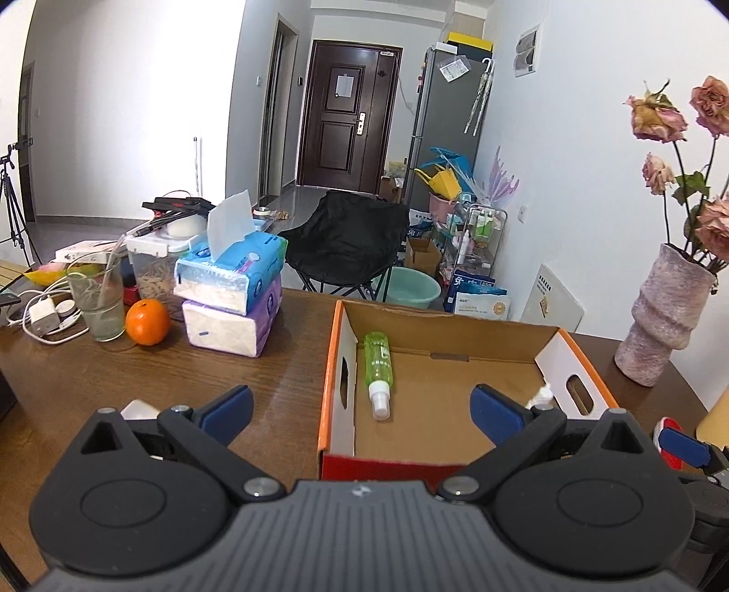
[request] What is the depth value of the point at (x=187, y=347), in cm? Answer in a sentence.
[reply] The distance between the lens and the point at (x=187, y=347) is 40.6 cm.
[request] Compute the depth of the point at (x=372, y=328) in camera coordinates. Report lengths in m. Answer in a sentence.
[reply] The point at (x=372, y=328) has a depth from the camera of 0.445 m.
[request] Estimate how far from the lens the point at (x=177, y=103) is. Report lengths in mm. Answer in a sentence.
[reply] Relative to the camera, the point at (x=177, y=103) sits at a depth of 2062 mm.
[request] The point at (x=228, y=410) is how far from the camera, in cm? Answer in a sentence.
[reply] The camera sees the point at (x=228, y=410) at a depth of 11.4 cm.
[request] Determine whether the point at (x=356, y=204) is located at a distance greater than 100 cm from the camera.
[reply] yes
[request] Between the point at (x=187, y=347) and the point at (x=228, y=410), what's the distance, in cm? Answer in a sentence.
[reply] The distance separating the point at (x=187, y=347) and the point at (x=228, y=410) is roughly 34.4 cm.
